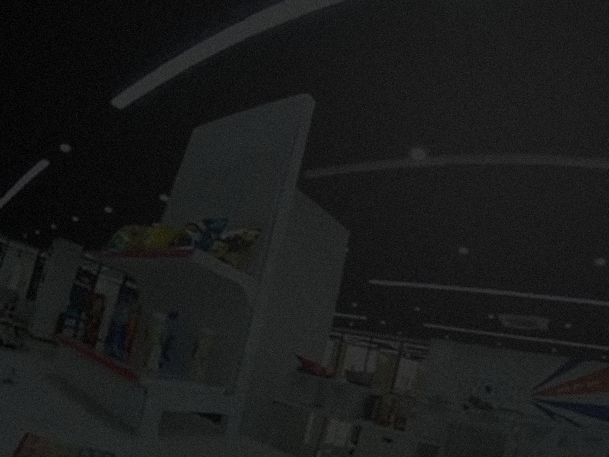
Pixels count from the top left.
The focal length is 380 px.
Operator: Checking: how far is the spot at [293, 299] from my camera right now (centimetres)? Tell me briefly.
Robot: About 326 cm.
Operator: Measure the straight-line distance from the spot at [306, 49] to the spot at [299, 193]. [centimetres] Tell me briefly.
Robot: My estimate is 144 cm.
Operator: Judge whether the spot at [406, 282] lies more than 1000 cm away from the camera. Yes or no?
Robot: No.
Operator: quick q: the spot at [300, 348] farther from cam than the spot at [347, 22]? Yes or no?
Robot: Yes.
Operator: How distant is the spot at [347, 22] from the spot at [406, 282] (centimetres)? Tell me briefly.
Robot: 409 cm
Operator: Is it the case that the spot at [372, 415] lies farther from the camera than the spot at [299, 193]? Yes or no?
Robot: No.
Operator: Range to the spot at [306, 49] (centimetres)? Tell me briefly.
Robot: It's about 238 cm away.
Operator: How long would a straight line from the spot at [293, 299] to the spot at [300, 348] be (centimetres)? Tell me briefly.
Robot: Just about 47 cm.
